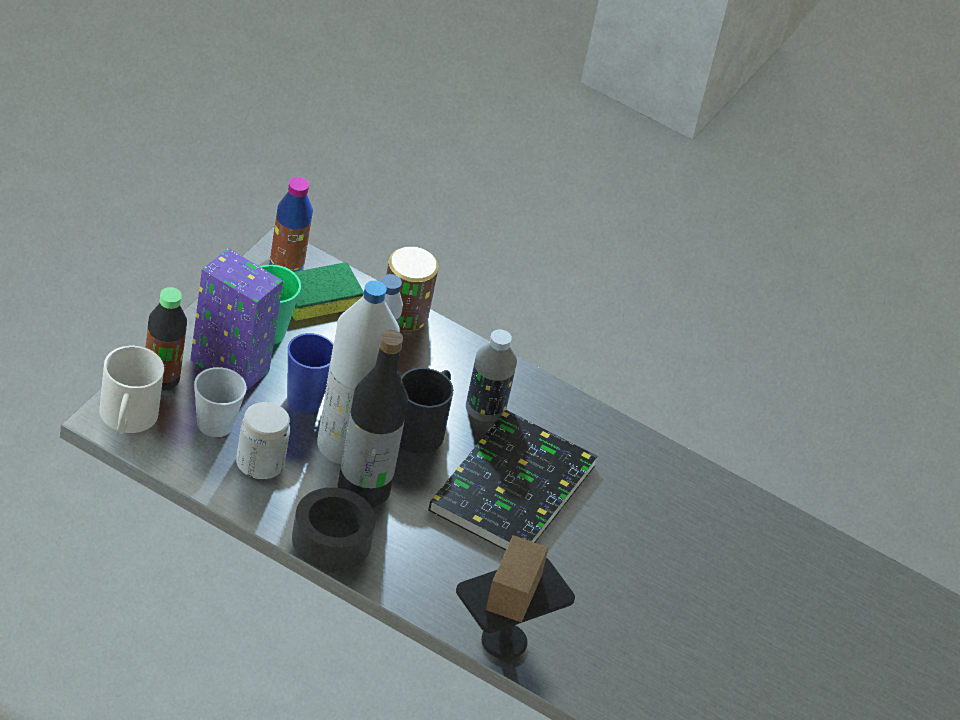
1. Estimate the camera's range to the point at (479,374). Answer in m. No need to be exact. Just the number.
4.9
2. How far back from the lens is the cup at pixel (218,400)? Answer in m. No need to be exact. Just the number.
4.9
3. What's the camera depth reading for the mug at pixel (426,409)? Answer in m. No need to be exact. Just the number.
4.8
4. What's the range from the camera to the bottle at pixel (168,335)? Answer in m. No need to be exact. Just the number.
4.8
5. How far away does the sponge at pixel (326,291) sit from the point where this was shot? Answer in m. No need to be exact. Just the number.
5.0
6. Can you tell how far the point at (309,590) is from the camera? Answer in m. No need to be exact. Just the number.
5.9
